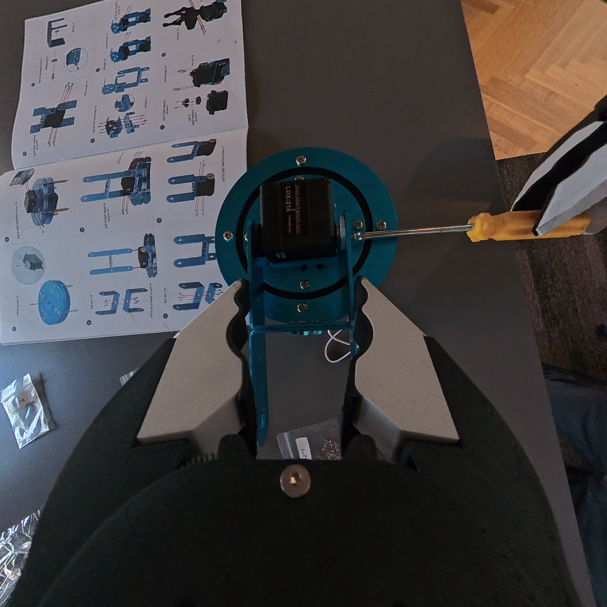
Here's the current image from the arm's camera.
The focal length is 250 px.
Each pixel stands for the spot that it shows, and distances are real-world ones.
A straight line from the spot at pixel [157, 71] to the spot at pixel [185, 313] would be 281 millimetres long.
As the crow flies, the spot at pixel [527, 14] to the spot at pixel [270, 169] is 2256 millimetres.
As for the spot at pixel [527, 14] and the spot at pixel [426, 396], the farther away is the spot at pixel [527, 14].
The distance from the camera to the spot at pixel [557, 335] is 1160 millimetres.
From the viewpoint of this photo, the spot at pixel [270, 169] is 175 millimetres away.
